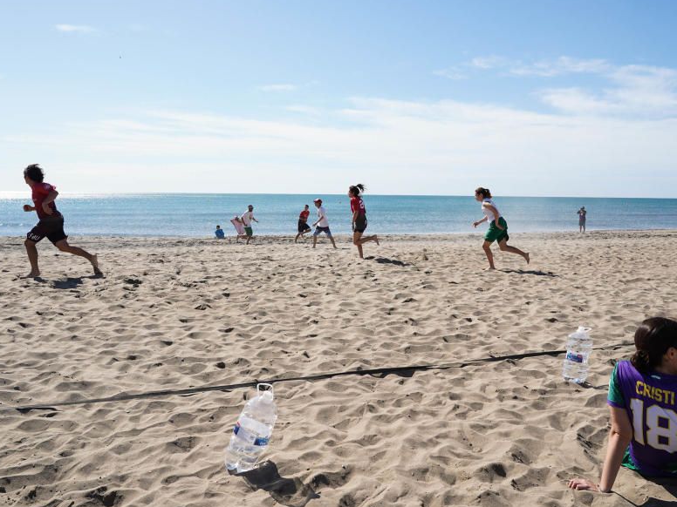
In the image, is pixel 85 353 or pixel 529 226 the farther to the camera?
pixel 529 226

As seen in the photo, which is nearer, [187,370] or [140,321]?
[187,370]

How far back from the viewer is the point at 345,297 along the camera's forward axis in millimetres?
7857

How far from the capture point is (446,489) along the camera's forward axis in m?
2.94

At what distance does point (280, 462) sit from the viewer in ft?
10.8

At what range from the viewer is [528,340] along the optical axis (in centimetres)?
562

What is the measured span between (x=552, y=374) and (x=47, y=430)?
4351 millimetres

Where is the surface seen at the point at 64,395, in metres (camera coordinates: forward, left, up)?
(4.37, 2.38, -1.24)

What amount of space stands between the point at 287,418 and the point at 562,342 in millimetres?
3413

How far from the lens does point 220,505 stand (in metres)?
2.86

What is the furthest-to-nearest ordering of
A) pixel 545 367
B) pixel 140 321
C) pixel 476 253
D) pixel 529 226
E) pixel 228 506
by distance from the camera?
pixel 529 226 > pixel 476 253 > pixel 140 321 > pixel 545 367 > pixel 228 506

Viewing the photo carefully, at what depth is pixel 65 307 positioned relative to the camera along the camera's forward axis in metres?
7.15

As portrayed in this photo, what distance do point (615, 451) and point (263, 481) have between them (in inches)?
83.5

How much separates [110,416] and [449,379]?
116 inches

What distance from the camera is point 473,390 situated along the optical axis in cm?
431

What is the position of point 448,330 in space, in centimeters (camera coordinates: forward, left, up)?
(603, -139, -97)

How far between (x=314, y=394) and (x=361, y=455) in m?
1.08

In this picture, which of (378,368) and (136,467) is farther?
(378,368)

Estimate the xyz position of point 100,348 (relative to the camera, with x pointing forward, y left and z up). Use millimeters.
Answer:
(5553, 2643, -1056)

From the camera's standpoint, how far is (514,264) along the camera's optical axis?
1133cm

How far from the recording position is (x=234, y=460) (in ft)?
10.8

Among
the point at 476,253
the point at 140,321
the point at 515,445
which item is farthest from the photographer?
the point at 476,253

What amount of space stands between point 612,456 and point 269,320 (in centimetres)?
462
